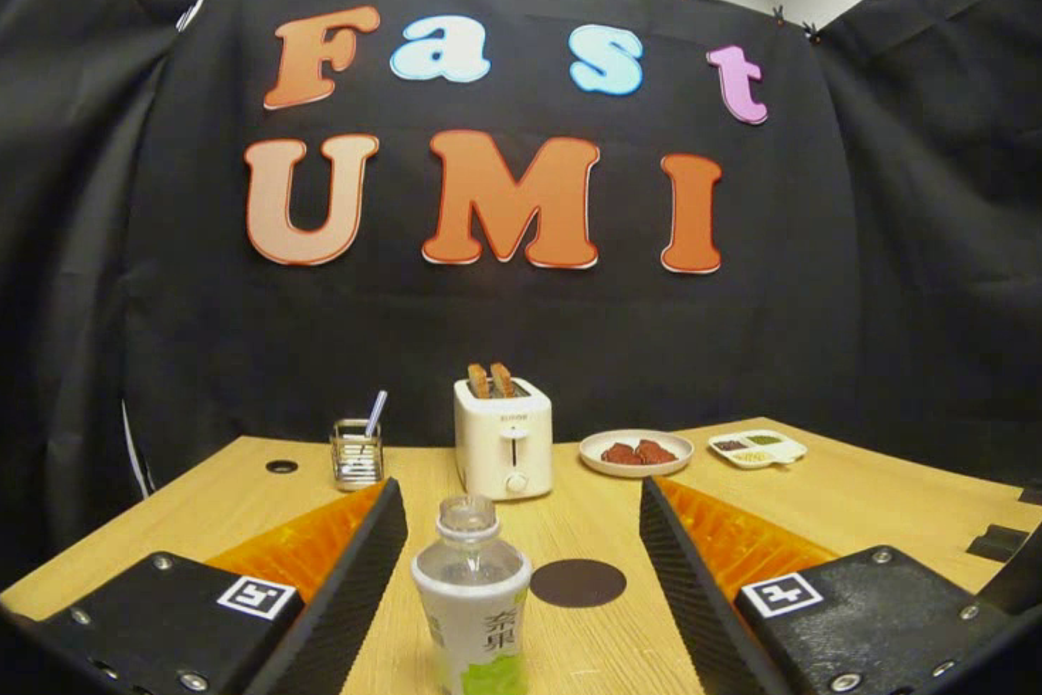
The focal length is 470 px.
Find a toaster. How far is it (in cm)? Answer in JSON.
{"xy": [498, 424], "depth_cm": 54.8}
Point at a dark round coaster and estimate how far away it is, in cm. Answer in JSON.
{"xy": [574, 583], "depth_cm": 34.7}
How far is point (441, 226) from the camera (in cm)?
85.2
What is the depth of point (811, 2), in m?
1.765
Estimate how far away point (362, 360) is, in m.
0.825
